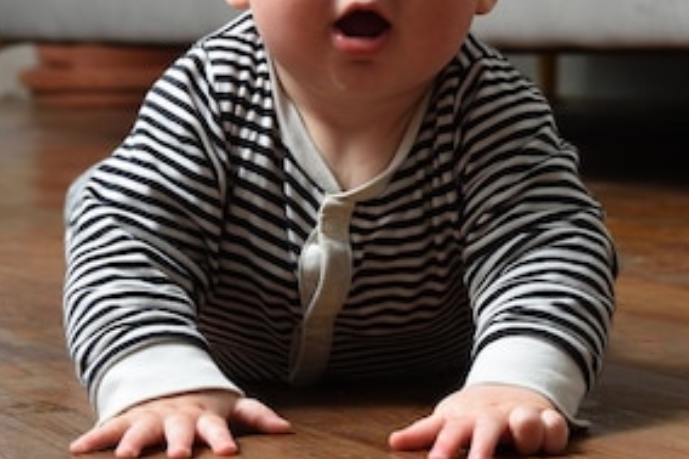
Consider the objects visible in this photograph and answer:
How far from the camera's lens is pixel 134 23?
3.20m

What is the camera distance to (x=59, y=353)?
146cm

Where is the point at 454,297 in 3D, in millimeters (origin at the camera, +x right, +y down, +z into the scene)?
(63, 39, 1287)

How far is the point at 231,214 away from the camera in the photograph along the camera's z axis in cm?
126

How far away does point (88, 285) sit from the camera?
1215 mm

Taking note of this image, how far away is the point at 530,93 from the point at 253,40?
6.3 inches

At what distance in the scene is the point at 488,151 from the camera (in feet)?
4.07

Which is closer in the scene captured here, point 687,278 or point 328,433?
point 328,433

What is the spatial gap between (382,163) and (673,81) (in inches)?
102

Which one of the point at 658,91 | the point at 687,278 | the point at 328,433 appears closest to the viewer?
the point at 328,433

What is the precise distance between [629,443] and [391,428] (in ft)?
0.42

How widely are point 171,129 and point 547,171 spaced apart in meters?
0.21

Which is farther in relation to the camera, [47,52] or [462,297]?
[47,52]

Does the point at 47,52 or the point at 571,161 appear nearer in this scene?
the point at 571,161

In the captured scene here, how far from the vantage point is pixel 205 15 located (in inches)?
120

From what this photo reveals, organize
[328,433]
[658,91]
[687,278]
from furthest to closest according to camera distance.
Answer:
1. [658,91]
2. [687,278]
3. [328,433]

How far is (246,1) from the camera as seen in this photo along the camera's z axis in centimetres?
123

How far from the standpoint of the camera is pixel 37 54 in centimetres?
455

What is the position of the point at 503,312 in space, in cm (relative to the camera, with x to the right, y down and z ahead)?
(8, 4, 119)

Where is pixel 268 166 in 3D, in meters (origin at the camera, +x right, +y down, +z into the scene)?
(-0.04, -0.03, 1.24)

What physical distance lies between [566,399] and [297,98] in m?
0.24

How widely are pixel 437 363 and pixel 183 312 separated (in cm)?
21

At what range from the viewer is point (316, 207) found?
1.24 meters
